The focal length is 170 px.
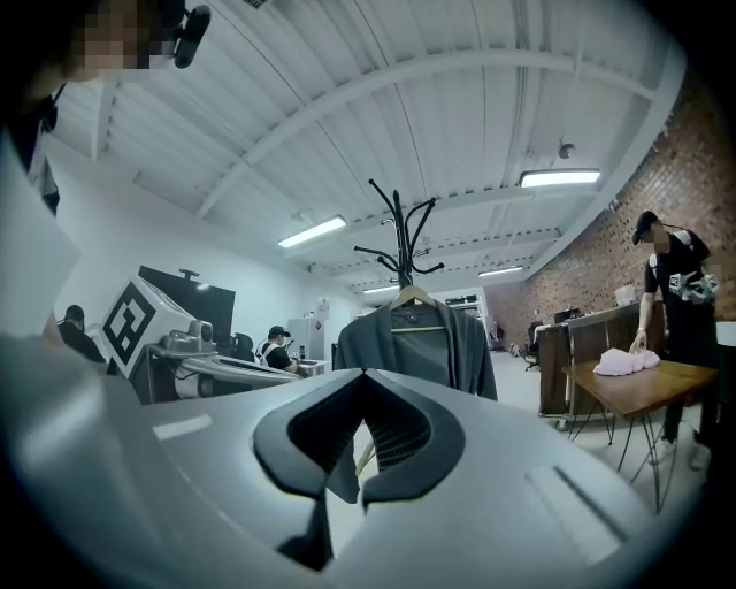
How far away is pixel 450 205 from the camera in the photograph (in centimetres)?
205.9

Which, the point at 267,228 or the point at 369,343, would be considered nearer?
the point at 369,343

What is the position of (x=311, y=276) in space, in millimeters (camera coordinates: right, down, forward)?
(-1381, -274, 4161)

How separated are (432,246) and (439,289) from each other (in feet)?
5.930

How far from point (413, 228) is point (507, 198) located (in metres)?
1.491

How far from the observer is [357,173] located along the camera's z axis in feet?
5.805

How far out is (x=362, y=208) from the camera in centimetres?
236.1

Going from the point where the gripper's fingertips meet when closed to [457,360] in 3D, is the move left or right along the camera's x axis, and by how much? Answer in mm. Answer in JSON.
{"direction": "right", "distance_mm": 252}

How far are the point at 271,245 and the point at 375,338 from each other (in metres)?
3.481

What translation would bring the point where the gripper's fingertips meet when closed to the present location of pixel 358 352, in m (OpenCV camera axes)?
(-0.015, 0.108, 0.308)

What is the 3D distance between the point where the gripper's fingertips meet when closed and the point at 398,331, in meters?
0.366

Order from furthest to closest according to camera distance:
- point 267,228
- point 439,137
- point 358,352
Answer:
point 267,228
point 439,137
point 358,352

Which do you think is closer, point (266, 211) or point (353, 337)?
point (353, 337)

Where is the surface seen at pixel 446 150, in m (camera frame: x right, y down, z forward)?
(0.823, -1.421, 1.420)

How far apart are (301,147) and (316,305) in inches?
121.83

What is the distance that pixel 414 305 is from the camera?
52.1cm

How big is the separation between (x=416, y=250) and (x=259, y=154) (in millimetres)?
3128

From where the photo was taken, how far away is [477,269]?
438.7cm

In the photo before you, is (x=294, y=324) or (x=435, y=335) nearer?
(x=435, y=335)

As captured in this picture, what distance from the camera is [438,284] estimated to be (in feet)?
15.822

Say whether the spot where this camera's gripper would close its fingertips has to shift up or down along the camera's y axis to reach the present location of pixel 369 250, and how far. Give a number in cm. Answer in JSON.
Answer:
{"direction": "up", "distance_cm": 20.4}

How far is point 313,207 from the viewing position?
2.279 m

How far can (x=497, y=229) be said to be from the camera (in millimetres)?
2696

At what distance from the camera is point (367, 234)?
2956 mm

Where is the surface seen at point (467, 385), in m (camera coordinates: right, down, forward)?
(0.278, 0.272, 0.403)

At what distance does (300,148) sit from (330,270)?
10.411 ft

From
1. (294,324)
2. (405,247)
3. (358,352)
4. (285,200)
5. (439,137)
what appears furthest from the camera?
(294,324)
